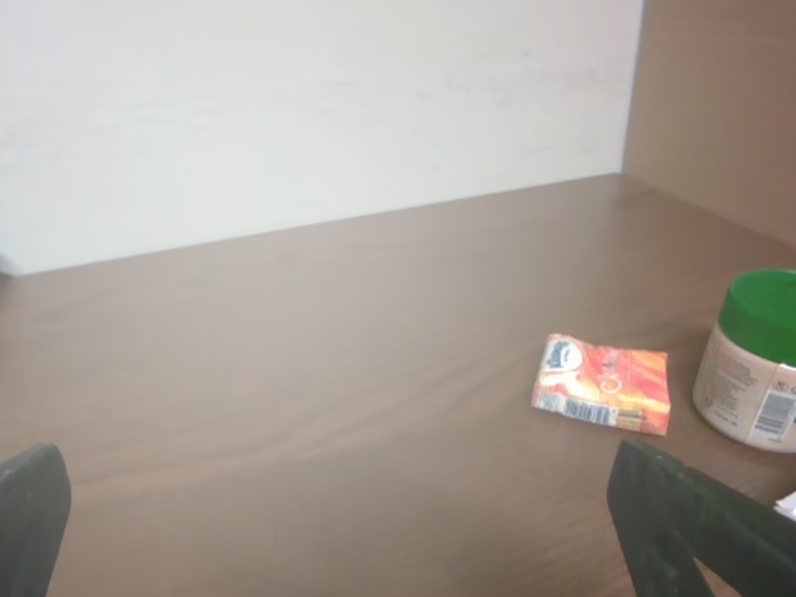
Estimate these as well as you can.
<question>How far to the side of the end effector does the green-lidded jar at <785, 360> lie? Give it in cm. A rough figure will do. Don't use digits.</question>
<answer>Right twenty-three centimetres</answer>
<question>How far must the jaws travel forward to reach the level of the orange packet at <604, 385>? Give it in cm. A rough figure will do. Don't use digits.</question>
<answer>Twenty-one centimetres</answer>
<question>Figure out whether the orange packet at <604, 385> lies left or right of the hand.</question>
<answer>Right</answer>
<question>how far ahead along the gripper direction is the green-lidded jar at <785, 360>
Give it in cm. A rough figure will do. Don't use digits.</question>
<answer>Sixteen centimetres</answer>
